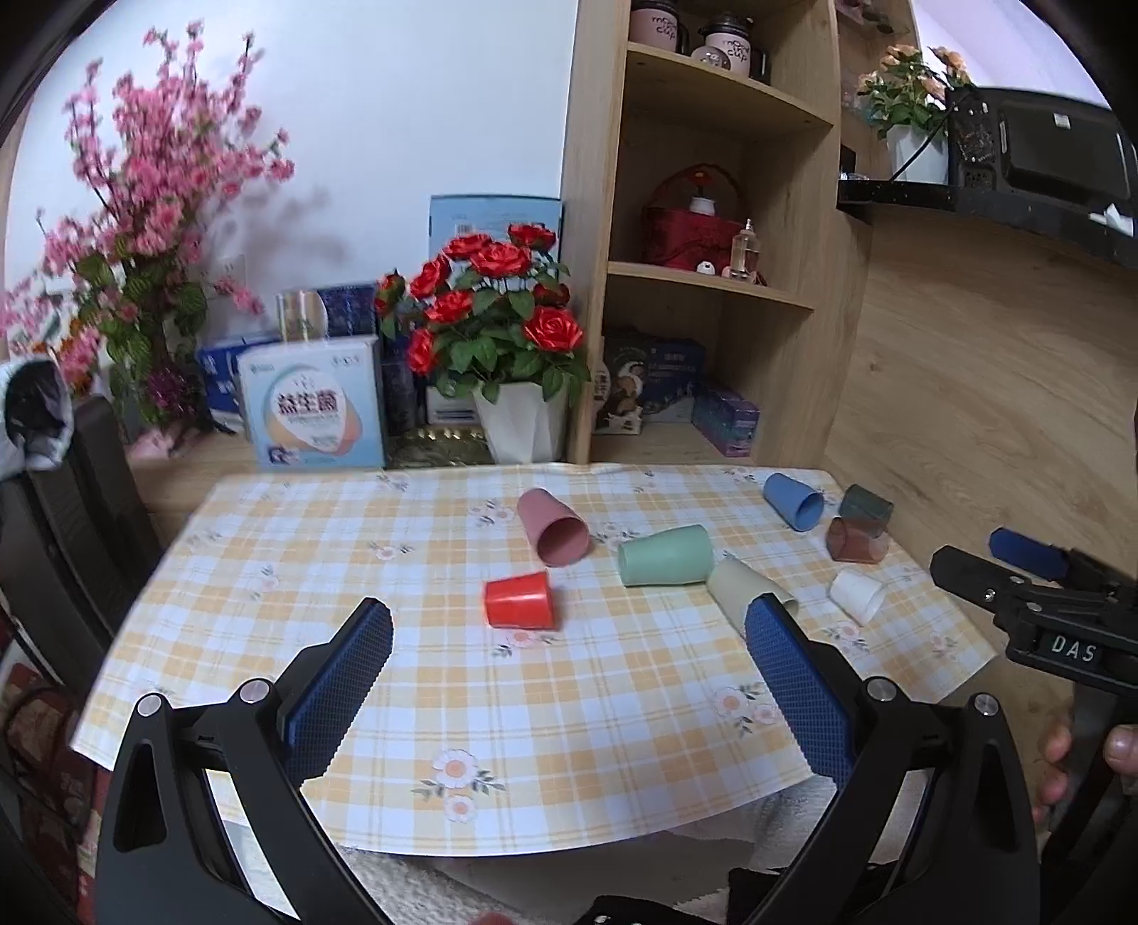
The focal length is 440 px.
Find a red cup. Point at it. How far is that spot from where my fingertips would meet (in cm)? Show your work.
Where the fingertips would meet: at (565, 586), depth ≈ 13.1 cm
Red cup: at (520, 599), depth ≈ 42.0 cm
Forward = object depth - fingertip depth = 42.0 - 13.1 = 28.9 cm
Right of the fingertips ≈ -4.5 cm
Down from the fingertips ≈ 9.1 cm
Straight-line distance = √(forward² + right² + down²) = √(28.9² + (-4.5)² + 9.1²) = 30.6 cm
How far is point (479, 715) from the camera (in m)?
0.35
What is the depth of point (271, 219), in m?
0.72
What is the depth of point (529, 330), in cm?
56.4
